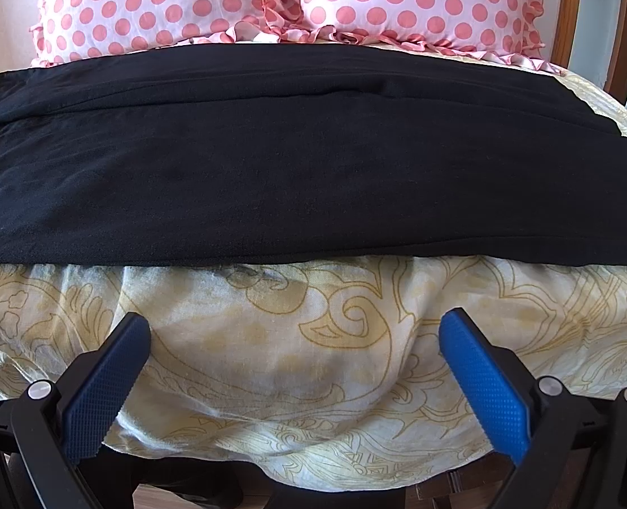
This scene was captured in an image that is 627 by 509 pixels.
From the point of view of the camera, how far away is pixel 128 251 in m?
0.127

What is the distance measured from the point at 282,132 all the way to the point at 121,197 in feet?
0.329

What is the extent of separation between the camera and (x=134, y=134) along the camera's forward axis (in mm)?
206

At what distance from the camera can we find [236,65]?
0.273 meters

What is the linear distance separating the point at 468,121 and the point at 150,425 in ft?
0.840

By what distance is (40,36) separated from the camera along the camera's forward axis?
40.5 centimetres

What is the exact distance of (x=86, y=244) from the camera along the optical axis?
13.0 centimetres

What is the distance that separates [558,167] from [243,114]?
216 mm

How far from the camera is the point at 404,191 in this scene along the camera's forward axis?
0.152m

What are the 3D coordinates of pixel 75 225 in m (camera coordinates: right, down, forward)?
(-0.114, -0.011, 0.139)

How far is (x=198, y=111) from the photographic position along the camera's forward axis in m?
0.224

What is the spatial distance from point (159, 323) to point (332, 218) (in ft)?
0.252

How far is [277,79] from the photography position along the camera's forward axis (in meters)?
0.243

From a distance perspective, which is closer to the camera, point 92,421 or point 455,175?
point 92,421

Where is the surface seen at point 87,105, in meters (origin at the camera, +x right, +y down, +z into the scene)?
(-0.199, -0.126, 0.238)

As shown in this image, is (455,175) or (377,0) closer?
(455,175)

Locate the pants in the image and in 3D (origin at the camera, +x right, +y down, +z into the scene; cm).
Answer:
(287, 168), at (-1.3, -4.3, 17.0)

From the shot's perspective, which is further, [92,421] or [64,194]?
[64,194]
